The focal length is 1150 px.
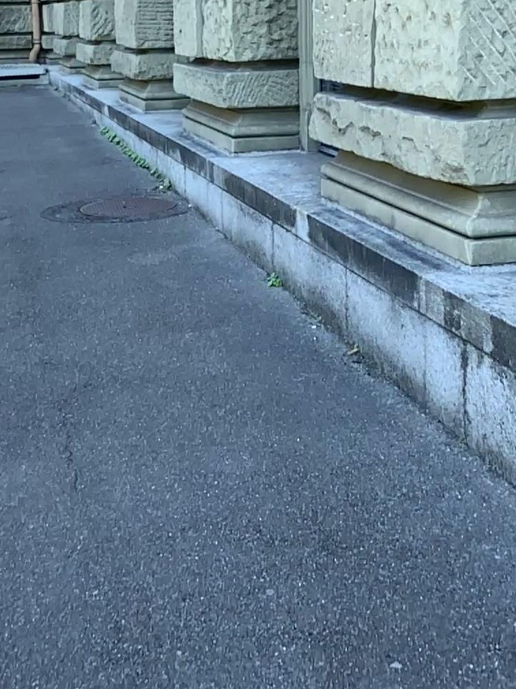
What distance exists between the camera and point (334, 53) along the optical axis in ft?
14.8

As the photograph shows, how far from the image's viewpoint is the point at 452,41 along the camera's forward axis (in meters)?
3.59

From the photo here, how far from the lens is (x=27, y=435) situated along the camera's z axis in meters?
3.77

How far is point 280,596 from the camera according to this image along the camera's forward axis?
108 inches

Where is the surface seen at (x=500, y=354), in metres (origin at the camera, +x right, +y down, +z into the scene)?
(0.68, 0.03, 3.25)

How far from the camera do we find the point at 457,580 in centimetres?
280

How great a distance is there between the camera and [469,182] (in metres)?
3.72

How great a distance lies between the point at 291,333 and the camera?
4649mm

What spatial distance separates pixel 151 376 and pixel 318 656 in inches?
74.3

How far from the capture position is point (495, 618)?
264cm

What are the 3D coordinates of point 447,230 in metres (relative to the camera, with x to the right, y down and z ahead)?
(0.66, -0.40, 4.02)

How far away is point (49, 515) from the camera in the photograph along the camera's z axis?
3.21 meters

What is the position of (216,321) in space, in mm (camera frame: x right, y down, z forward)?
(-176, -94, 4787)
